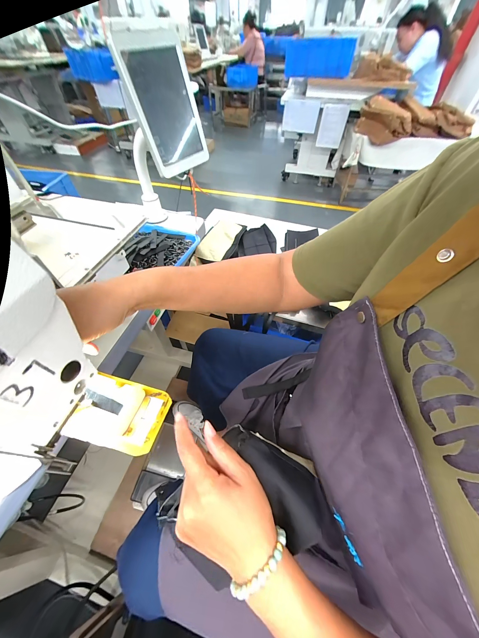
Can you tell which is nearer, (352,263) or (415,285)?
(415,285)

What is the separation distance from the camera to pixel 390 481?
0.538 ft

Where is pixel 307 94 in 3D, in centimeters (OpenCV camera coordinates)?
(61.6, -203.6, 205.3)

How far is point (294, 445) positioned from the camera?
13.41 inches

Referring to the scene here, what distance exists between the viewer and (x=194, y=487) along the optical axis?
19.8cm

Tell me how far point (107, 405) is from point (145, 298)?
0.431 feet

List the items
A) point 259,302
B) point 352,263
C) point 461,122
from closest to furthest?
1. point 352,263
2. point 259,302
3. point 461,122

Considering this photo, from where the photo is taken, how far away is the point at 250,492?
0.694ft

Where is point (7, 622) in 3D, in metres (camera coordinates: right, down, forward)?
(-0.744, 0.972, 0.727)

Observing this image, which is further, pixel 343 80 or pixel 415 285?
pixel 343 80

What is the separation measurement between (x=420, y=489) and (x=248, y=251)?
0.702 m

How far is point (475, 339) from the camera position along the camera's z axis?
0.153 m

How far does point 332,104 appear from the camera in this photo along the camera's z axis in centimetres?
196.8

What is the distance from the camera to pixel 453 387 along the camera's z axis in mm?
160

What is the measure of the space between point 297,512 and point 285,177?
288.5 centimetres

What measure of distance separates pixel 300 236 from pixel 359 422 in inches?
28.37

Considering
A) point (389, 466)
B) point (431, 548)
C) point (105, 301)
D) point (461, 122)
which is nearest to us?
point (431, 548)

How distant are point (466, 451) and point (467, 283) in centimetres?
11.3

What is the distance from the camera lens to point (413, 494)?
0.150 meters

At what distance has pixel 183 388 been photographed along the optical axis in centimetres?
104.6

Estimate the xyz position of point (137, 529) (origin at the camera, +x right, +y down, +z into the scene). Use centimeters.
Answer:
(-18.8, 38.7, 41.8)

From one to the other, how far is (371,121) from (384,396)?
2526 millimetres

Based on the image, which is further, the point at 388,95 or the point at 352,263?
the point at 388,95
